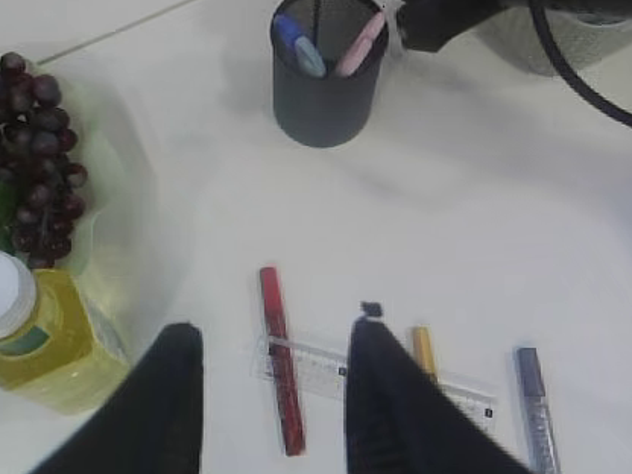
1. Depth estimate for the point at 362,75, please. Round it.
approximately 51 centimetres
2. Depth estimate for the ruler seen at 307,366, please. Round it.
approximately 54 centimetres
3. Depth estimate for the point at 18,222, please. Round it.
approximately 52 centimetres
